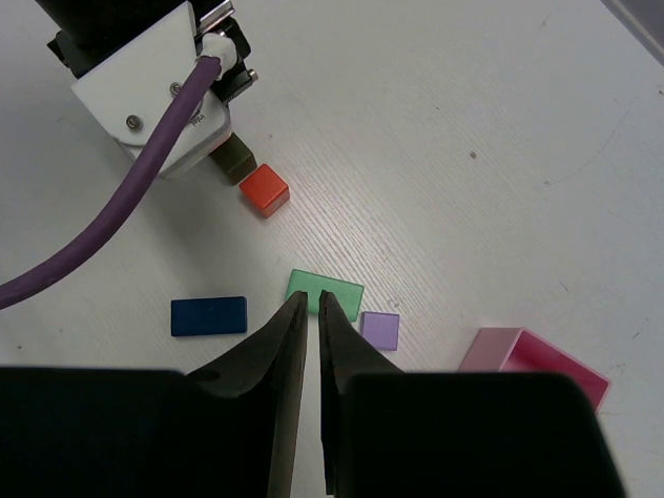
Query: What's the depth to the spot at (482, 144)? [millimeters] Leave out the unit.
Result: 386
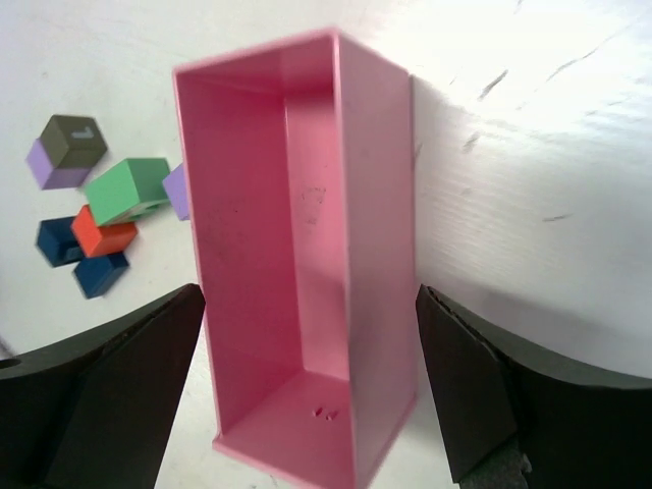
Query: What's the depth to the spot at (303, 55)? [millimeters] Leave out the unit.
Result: 138
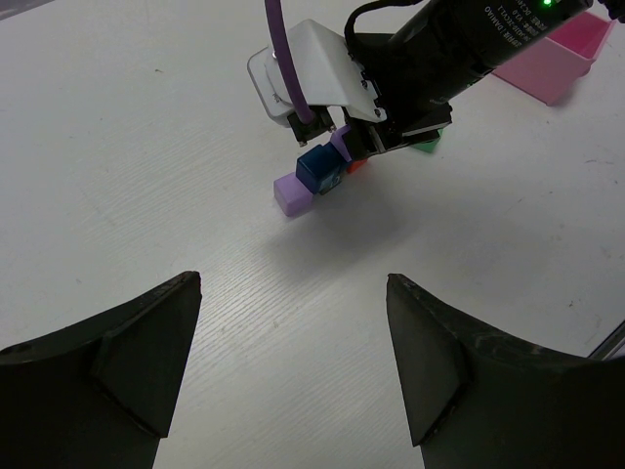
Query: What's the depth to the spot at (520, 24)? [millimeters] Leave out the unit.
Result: 193
